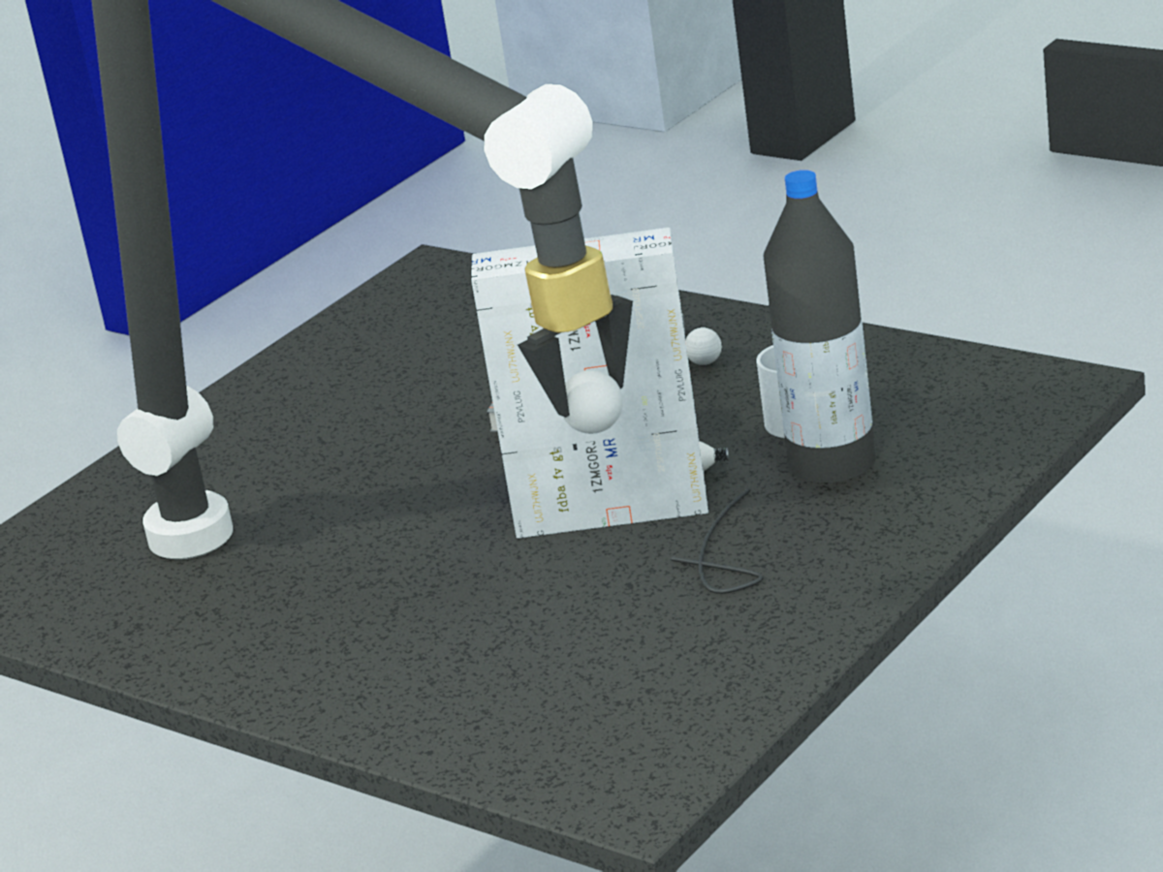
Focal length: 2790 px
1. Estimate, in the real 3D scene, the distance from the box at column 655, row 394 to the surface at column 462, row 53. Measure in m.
3.25 m
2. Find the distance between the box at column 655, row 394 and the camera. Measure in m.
2.68 m
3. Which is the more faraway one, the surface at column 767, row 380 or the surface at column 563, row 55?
the surface at column 563, row 55
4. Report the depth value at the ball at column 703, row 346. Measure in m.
3.00 m
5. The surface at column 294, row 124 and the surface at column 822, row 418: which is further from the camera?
the surface at column 294, row 124
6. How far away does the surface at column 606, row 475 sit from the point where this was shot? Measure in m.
2.72 m
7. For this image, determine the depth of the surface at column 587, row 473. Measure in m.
2.72 m
